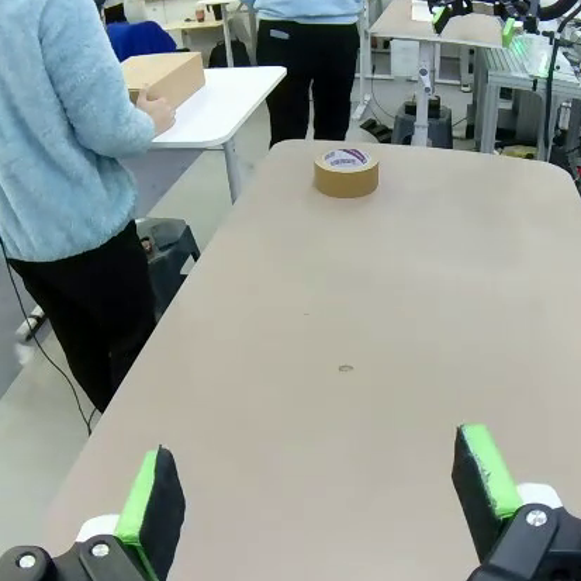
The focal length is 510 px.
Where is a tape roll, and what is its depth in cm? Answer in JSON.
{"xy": [348, 169], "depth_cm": 79.1}
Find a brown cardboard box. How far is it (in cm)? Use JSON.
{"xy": [173, 76], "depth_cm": 122.3}
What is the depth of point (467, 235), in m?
0.72
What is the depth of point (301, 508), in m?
0.43
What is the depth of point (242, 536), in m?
0.42
